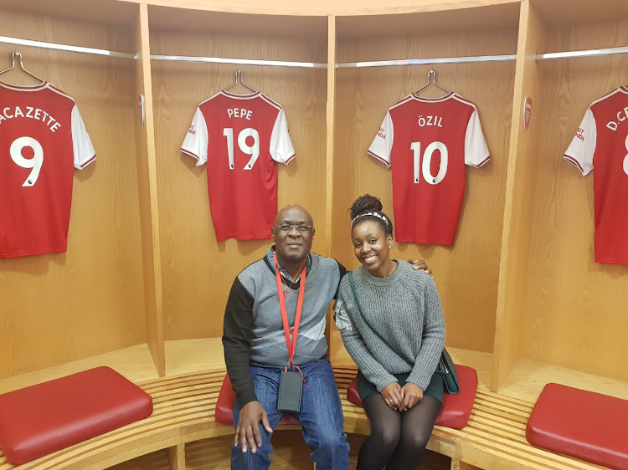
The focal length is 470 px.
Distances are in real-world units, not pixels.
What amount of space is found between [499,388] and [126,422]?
1712 mm

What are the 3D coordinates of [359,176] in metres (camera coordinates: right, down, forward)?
(0.29, -0.37, 2.97)

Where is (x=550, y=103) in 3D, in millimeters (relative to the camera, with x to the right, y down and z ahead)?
(1254, -699, 2510)

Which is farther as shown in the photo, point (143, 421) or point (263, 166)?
point (263, 166)

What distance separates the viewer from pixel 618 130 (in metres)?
2.30

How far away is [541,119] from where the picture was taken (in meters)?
2.51

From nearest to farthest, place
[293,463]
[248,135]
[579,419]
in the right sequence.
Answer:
[579,419], [293,463], [248,135]

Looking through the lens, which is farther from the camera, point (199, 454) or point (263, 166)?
point (263, 166)

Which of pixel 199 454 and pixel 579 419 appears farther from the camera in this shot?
pixel 199 454

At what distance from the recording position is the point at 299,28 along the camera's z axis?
259 centimetres

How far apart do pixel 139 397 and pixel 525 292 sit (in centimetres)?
208

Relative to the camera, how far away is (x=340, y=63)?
2854mm

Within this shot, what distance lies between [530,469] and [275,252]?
1271mm

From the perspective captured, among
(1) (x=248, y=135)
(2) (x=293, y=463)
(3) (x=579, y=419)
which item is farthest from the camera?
(1) (x=248, y=135)

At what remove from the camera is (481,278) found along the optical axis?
280 cm

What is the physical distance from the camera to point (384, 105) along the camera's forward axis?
2.85 m

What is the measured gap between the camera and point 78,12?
7.62ft

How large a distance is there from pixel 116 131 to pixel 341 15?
4.55ft

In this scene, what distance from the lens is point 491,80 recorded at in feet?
8.56

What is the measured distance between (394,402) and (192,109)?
1984 millimetres

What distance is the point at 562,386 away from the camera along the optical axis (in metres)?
2.16

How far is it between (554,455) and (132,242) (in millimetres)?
2374

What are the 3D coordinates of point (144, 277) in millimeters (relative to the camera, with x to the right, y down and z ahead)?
(-1007, 251, 2812)
